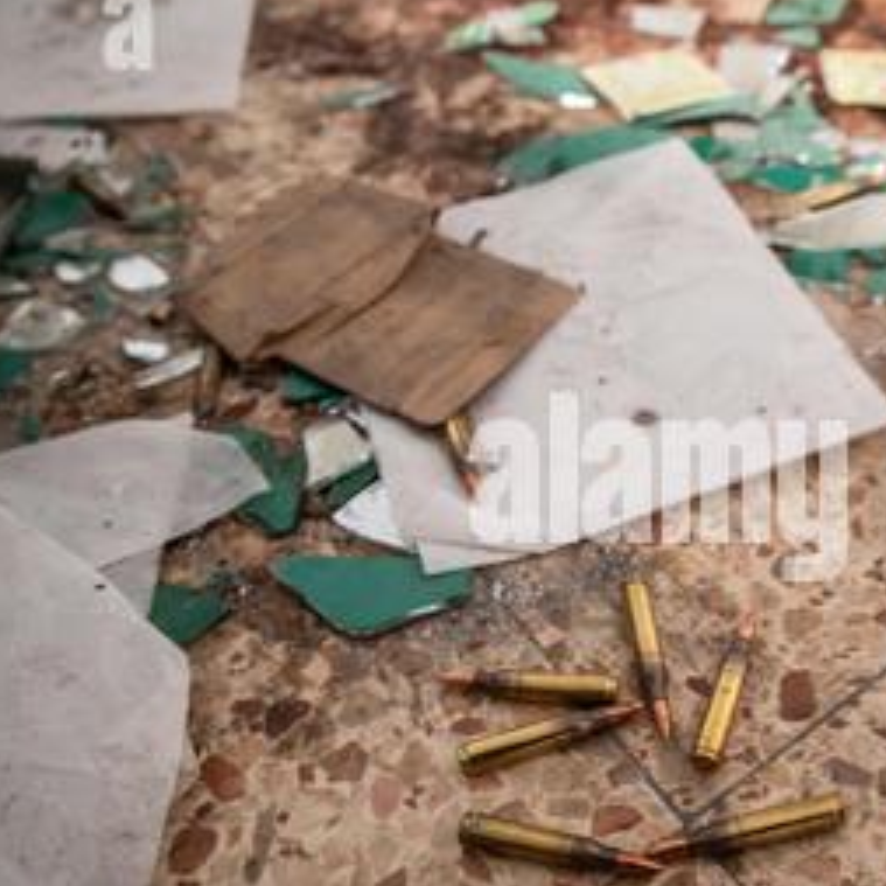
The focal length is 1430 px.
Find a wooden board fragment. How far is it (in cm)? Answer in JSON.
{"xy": [435, 334], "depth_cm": 53.7}
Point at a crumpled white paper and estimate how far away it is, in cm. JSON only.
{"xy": [628, 362], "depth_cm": 53.6}
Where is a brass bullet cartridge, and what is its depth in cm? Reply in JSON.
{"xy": [551, 845], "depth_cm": 41.5}
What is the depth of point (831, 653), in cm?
46.4
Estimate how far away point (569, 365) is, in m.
0.534
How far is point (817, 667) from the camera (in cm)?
46.0
